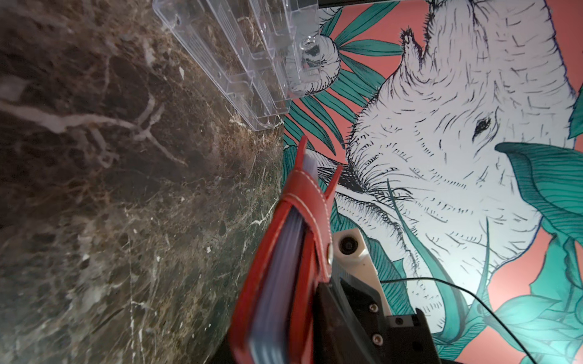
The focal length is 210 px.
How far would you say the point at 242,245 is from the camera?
298 mm

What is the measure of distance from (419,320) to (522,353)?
0.644 m

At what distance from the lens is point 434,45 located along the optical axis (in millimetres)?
513

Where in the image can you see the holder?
(268, 259)

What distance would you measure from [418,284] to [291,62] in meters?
0.597

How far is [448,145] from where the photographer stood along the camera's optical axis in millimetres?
521

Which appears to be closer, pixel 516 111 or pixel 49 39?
pixel 49 39

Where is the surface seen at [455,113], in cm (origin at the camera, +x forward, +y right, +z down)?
(51.3, 40.1, -15.8)

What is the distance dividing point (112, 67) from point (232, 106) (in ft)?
0.464

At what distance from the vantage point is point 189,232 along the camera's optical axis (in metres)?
0.184

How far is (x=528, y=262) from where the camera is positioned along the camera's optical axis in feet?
1.658

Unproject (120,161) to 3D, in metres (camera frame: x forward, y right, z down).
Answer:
(0.118, -0.100, -0.011)

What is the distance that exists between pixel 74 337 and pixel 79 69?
12.4cm

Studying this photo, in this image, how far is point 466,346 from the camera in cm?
55.0

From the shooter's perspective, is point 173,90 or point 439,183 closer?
point 173,90

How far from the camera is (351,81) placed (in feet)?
1.817

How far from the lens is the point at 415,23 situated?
518 mm

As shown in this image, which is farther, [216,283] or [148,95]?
[216,283]
